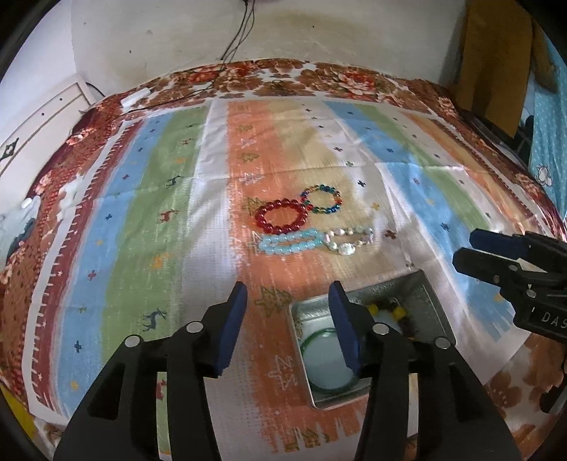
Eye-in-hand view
Query: Say whether the spot at pixel x=397, y=120 sits closer to the lens than the spot at pixel x=264, y=222 does.
Result: No
Query: Based on this photo, what's the distance between the spot at pixel x=179, y=199 and the spot at pixel x=185, y=77 in cm?
Result: 80.5 centimetres or so.
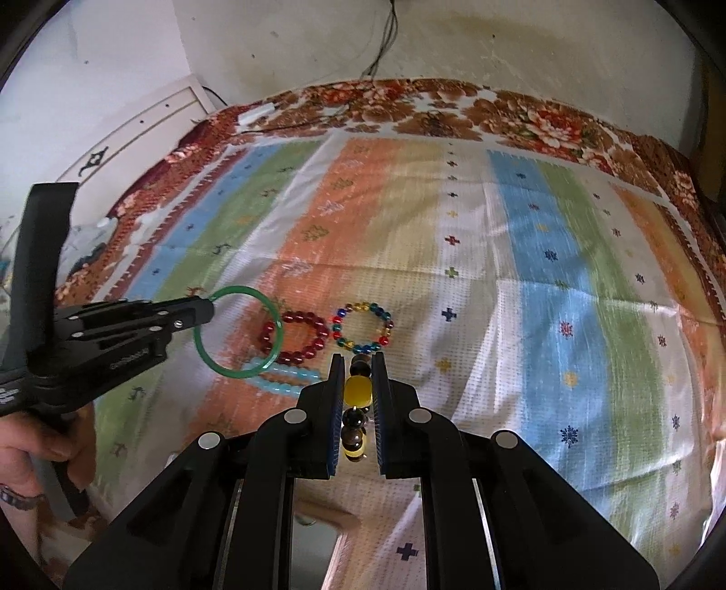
Query: Say whether the spot at pixel x=173, y=132 sits closer to the lens than the spot at pixel x=412, y=446 does.
Result: No
Query: Based on this photo, what's the distance between the spot at pixel x=567, y=153 and the spot at pixel x=578, y=216 in cm?
Result: 32.4 centimetres or so.
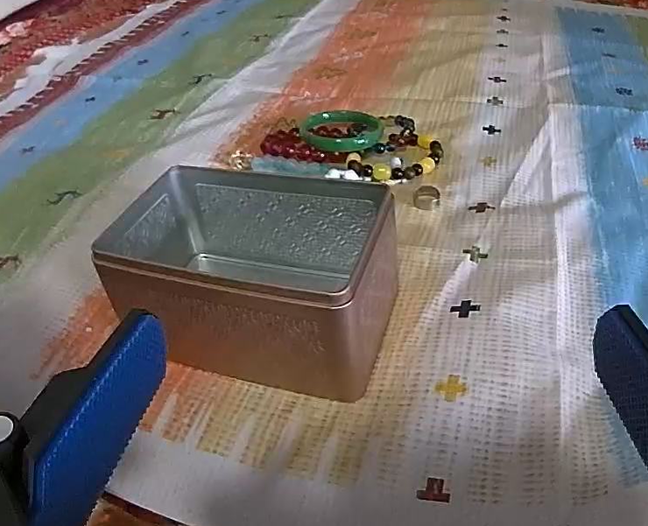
Query: Say whether the spot at pixel x=593, y=494 sits closer to the lens than the spot at pixel x=149, y=21 does.
Result: Yes
Query: Based on this photo, what's the distance between the spot at pixel x=149, y=21 and the spot at pixel x=367, y=489 in cm?
Result: 85.4 centimetres or so.
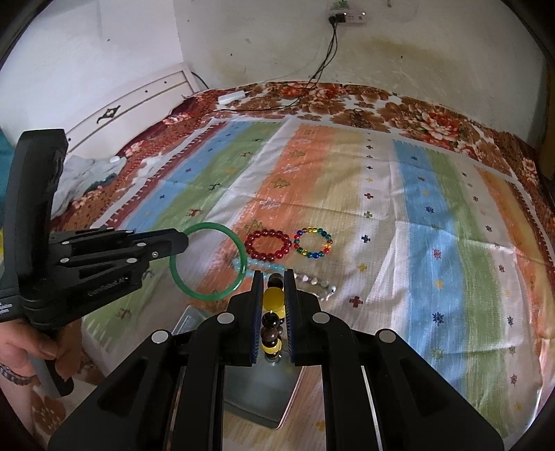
Query: Say whether the spot at pixel x=429, y=176 sits closer to the lens than the spot at pixel x=214, y=54 does.
Result: Yes
Query: Based on this photo, what's the distance between the spot at pixel x=322, y=147 and the spot at pixel x=146, y=110 in cm?
Result: 93.6 centimetres or so.
